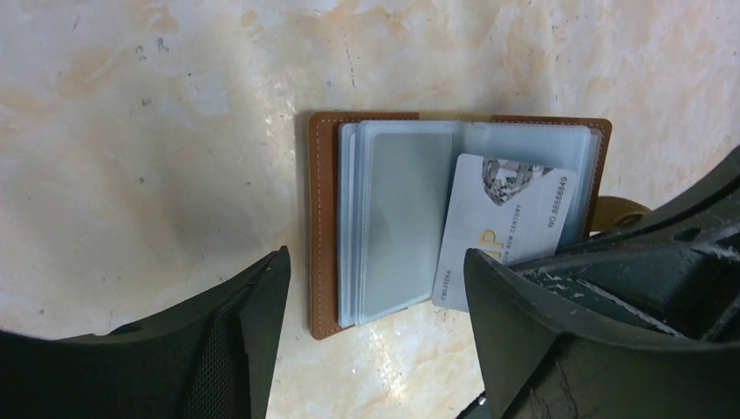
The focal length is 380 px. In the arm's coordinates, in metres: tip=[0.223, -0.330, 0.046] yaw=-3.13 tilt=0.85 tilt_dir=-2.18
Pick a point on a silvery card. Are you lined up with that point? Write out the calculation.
Silvery card: pixel (510, 200)
Going straight down, the gripper lands at: (351, 245)
Offset right in the image ≈ 0.074 m
Offset up in the image ≈ 0.016 m
Image right, in the arm's axes = (cos(yaw), sin(yaw)) = (cos(-3.13), sin(-3.13)) = (-1.000, -0.012)
Image up, in the arm's axes = (-sin(yaw), cos(yaw)) = (0.012, -1.000)
Move = offset right · image right + offset up · image up = 0.074 · (-1.000, -0.012) + 0.016 · (0.012, -1.000) = (-0.074, -0.017) m
New position = tip + move = (0.223, -0.330) + (-0.074, -0.017) = (0.149, -0.347) m
Length of the move = √((-0.074)² + (-0.017)²) = 0.076 m
Lined up (within 0.02 m)? 0.076 ≥ 0.02, so no
